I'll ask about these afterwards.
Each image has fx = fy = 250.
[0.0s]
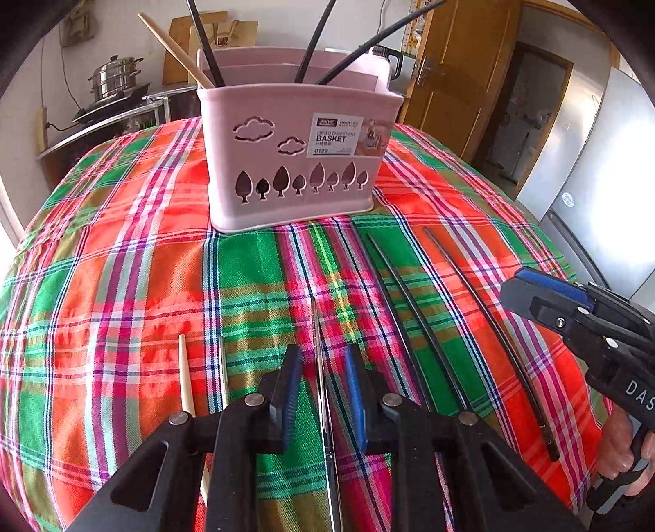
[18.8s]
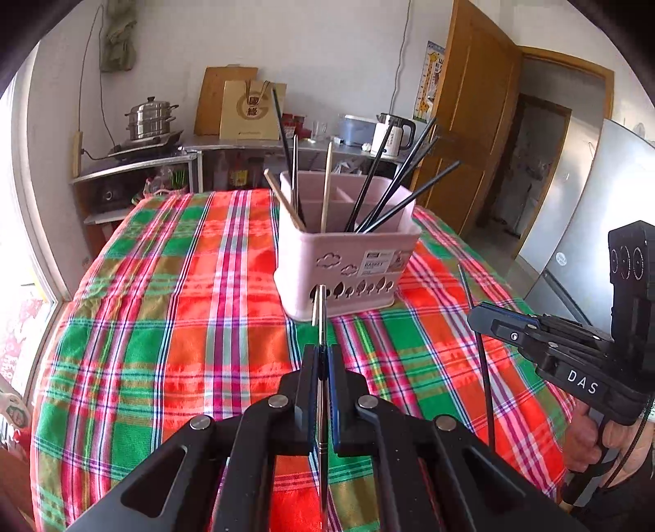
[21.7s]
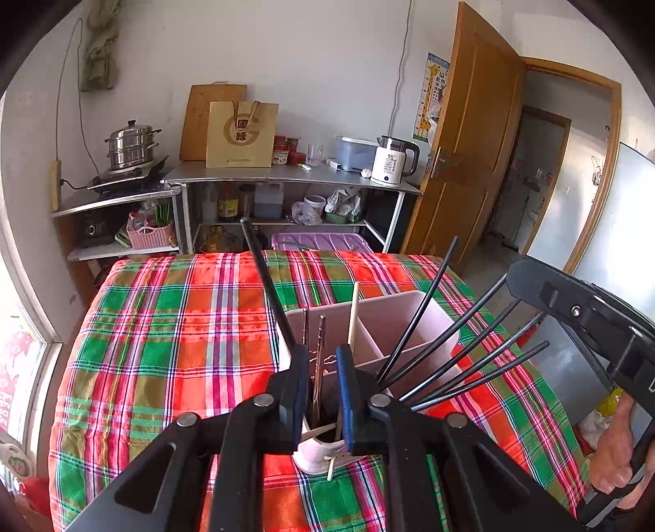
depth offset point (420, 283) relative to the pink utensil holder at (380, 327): 27.4 centimeters
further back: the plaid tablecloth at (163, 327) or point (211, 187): point (211, 187)
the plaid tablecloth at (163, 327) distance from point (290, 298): 20.4 centimeters
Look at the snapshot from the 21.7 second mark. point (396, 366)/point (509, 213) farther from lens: point (509, 213)
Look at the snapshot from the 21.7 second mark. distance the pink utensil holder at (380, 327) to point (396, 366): 4.3 centimeters
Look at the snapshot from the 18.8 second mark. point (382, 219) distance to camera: 23.0 centimeters
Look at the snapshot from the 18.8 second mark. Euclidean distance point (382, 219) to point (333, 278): 7.9 centimeters
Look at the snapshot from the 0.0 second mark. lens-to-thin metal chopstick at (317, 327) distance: 14.2 centimeters
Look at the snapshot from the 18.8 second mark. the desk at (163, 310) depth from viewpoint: 24.8 centimeters
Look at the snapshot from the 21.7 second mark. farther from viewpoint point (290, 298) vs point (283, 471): point (290, 298)
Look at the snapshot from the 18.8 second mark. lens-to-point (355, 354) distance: 25.8 centimeters
